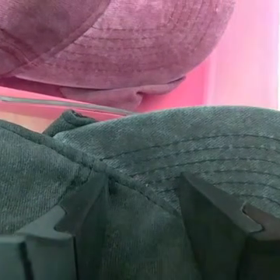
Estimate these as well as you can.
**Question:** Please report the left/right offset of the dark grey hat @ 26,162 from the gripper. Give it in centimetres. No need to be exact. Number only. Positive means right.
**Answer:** -5

